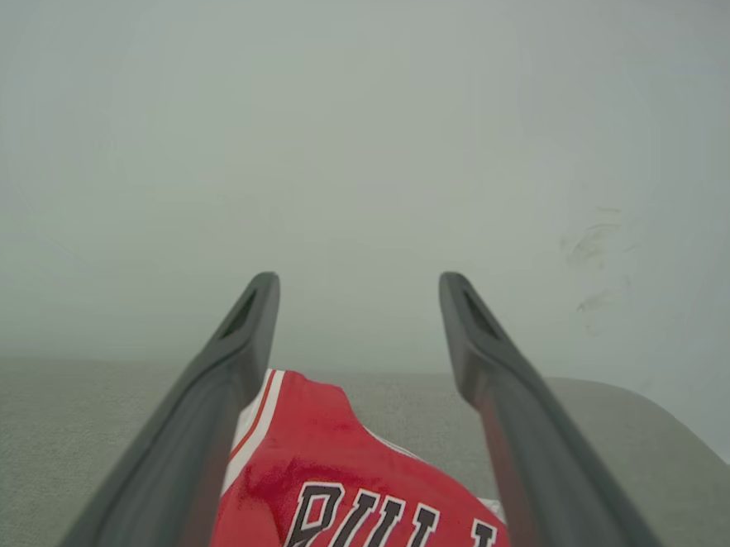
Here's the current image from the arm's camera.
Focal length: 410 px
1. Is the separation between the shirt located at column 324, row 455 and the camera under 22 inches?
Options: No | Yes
Yes
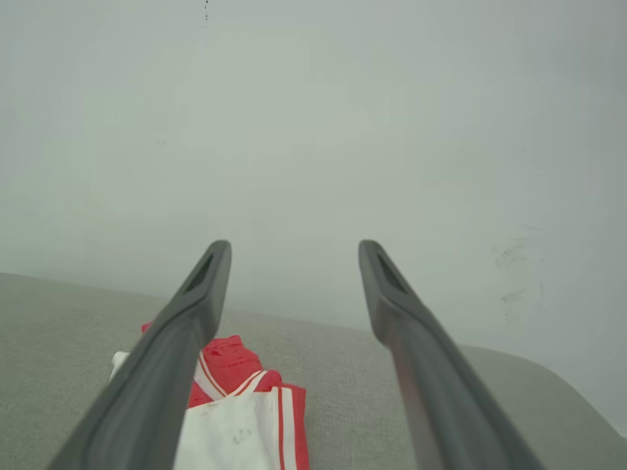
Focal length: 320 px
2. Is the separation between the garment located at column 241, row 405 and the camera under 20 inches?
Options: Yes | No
Yes
